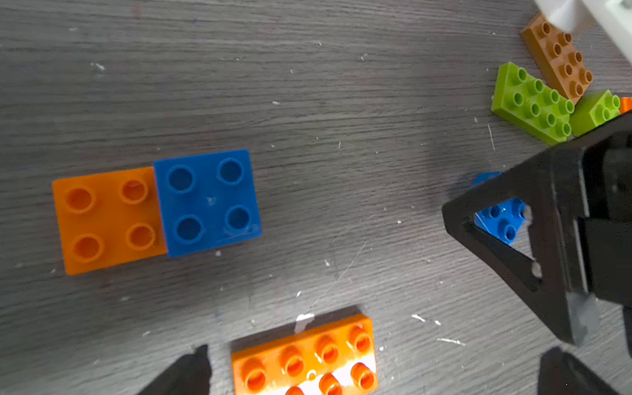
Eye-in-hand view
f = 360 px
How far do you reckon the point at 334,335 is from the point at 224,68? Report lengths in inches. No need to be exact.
5in
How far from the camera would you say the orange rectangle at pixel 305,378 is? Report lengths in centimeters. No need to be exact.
16cm
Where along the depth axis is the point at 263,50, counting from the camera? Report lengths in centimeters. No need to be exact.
17cm
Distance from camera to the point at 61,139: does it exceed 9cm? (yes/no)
yes
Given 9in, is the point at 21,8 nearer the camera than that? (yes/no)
yes
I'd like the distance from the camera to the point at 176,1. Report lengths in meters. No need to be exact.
0.16m
